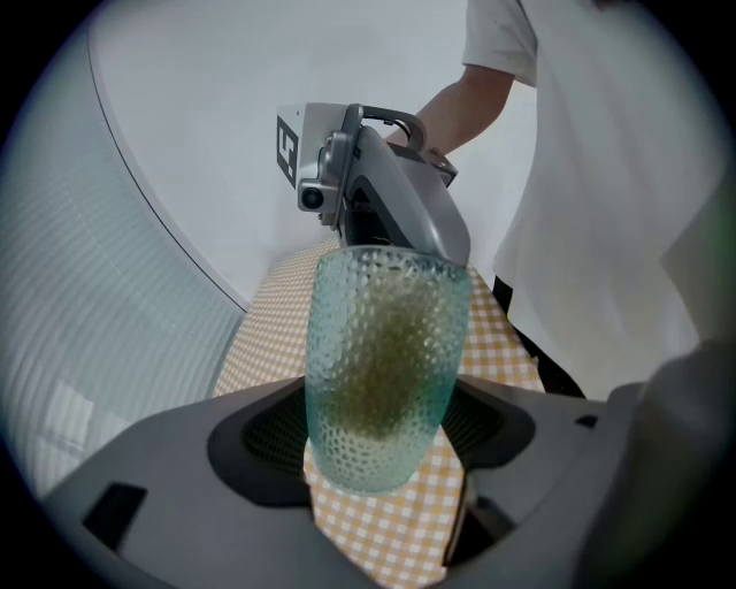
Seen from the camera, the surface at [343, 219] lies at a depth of 12.6 cm.
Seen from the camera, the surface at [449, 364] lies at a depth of 7.6 cm.
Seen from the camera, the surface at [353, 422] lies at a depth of 7.0 cm.
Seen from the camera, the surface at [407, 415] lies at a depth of 7.0 cm.
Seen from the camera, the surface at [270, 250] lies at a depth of 61.3 cm.
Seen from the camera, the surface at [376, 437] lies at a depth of 7.0 cm.
